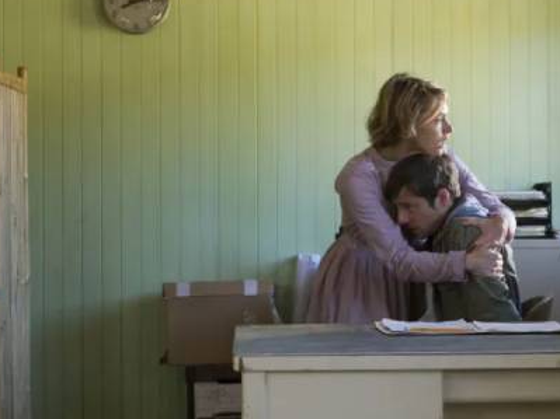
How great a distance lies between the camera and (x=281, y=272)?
4998 millimetres

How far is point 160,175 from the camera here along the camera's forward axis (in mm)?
5003

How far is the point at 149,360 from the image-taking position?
16.5 ft

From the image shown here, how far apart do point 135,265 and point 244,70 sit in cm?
99

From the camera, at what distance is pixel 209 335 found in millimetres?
4748

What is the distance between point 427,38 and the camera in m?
4.99

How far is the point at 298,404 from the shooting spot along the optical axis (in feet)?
7.44

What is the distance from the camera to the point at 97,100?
501 centimetres

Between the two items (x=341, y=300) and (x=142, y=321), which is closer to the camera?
(x=341, y=300)

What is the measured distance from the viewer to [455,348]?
233 cm

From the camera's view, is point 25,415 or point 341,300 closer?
point 341,300

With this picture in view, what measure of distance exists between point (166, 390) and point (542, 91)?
2.14 m

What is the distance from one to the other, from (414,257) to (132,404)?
2.44 m

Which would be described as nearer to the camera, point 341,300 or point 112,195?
point 341,300

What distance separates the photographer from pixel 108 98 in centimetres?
501

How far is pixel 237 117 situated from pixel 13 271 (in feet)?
3.90

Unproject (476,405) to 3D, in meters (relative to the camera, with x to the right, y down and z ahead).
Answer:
(0.42, 0.42, 2.40)

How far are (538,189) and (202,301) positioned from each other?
1541mm

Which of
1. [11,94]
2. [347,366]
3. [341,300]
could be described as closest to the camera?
[347,366]

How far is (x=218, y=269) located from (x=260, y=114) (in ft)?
2.34

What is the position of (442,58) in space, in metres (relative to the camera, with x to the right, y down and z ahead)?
(0.72, -0.67, 4.99)

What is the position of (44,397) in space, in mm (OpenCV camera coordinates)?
(-1047, 836, 5034)

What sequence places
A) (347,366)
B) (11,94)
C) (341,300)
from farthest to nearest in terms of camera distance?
1. (11,94)
2. (341,300)
3. (347,366)
